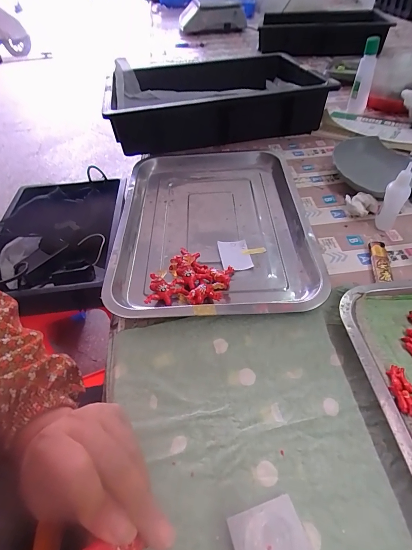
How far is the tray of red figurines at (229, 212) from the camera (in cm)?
46.4
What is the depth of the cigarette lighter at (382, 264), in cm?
39.8
